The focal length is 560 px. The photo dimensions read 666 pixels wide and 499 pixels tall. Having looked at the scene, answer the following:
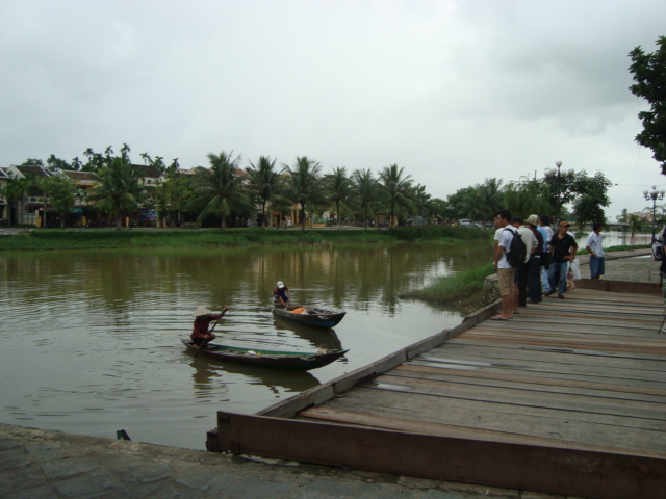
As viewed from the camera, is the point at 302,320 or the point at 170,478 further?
the point at 302,320

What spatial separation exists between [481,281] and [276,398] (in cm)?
1107

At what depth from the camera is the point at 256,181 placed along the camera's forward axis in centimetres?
5312

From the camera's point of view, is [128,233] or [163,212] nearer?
[128,233]

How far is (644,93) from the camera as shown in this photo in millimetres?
18016

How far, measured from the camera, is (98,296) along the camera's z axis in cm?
1889

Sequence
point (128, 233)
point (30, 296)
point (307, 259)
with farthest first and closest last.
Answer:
point (128, 233)
point (307, 259)
point (30, 296)

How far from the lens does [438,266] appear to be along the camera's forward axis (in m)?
31.2

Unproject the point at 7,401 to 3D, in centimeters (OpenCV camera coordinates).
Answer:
(-480, 225, 831)

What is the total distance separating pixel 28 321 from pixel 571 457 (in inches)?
572

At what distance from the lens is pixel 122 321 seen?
14.5 meters

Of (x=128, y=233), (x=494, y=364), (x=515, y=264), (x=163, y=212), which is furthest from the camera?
(x=163, y=212)

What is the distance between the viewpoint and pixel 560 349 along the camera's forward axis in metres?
6.72

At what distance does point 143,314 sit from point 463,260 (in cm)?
2432

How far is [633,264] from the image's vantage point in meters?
22.6

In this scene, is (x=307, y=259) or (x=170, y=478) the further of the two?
(x=307, y=259)

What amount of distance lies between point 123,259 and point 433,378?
30.9 meters

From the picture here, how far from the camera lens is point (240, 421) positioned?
387 centimetres

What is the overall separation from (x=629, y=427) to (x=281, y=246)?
1720 inches

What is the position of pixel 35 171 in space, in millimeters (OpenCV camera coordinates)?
(-35756, -9456, 67750)

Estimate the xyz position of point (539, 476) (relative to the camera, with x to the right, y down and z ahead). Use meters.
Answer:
(1.17, 1.29, 3.20)

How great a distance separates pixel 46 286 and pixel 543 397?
20820mm

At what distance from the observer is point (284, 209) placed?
2156 inches
